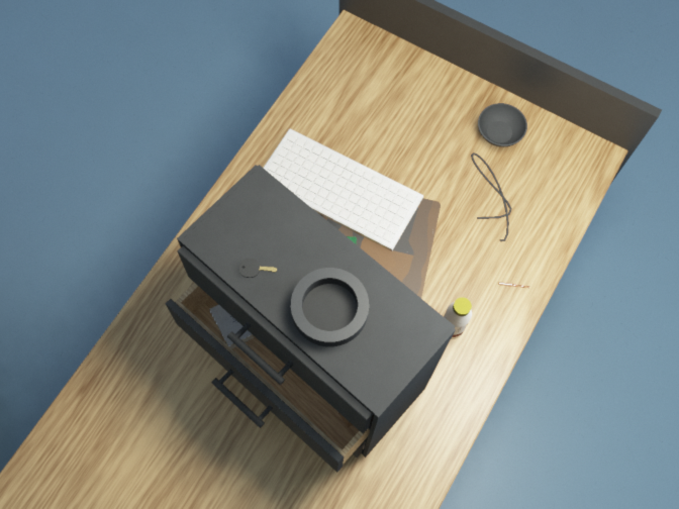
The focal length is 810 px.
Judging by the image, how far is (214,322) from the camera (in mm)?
1353

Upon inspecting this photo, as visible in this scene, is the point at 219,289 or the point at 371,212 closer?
the point at 219,289

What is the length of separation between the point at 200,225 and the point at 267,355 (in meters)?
0.279

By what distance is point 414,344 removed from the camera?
110.3 cm

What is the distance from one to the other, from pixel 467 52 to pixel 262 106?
35.08 inches

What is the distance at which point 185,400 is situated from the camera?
143.0cm

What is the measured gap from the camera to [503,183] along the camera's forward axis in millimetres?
1604

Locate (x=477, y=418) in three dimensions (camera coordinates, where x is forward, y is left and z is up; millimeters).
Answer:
(1428, -242, -288)

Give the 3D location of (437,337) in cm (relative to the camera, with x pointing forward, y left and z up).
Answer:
(110.8, -13.3, -11.4)

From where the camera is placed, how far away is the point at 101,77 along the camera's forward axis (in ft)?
7.957

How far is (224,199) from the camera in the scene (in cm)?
118.1

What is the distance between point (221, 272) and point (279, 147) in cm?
52.7

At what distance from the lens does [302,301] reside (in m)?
1.109

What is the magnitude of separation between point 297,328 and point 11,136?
159.1 cm

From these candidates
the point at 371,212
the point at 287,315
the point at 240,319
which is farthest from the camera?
the point at 371,212

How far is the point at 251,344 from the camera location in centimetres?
133.9

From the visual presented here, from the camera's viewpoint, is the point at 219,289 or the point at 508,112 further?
the point at 508,112
